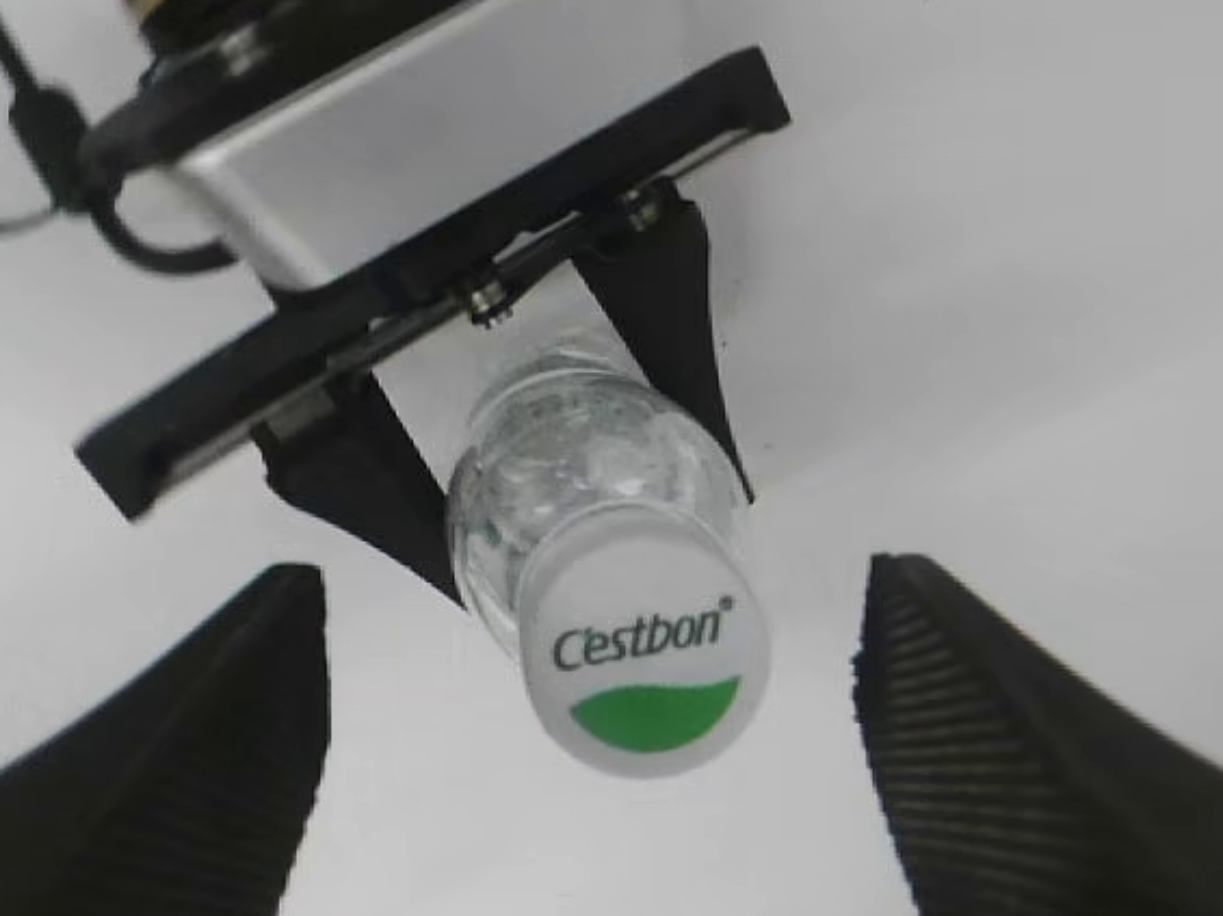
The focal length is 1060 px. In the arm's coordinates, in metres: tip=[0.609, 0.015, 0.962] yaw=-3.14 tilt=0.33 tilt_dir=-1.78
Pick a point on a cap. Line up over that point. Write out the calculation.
Cap: at (650, 648)
Going straight down, the gripper lands at: (595, 613)
Offset right in the image ~ 0.007 m
Offset up in the image ~ -0.004 m
Image right, in the arm's axes = (cos(yaw), sin(yaw)) = (cos(-3.14), sin(-3.14)) = (-1.000, -0.002)
Image up, in the arm's axes = (-sin(yaw), cos(yaw)) = (0.002, -1.000)
Move = offset right * image right + offset up * image up = 0.007 * (-1.000, -0.002) + (-0.004) * (0.002, -1.000) = (-0.007, 0.004) m
Goal = tip + move = (0.609, 0.015) + (-0.007, 0.004) = (0.602, 0.019) m
Length of the move = sqrt((-0.007)**2 + 0.004**2) = 0.008 m
Lined up before moving (within 0.02 m)? 0.008 < 0.02, so yes
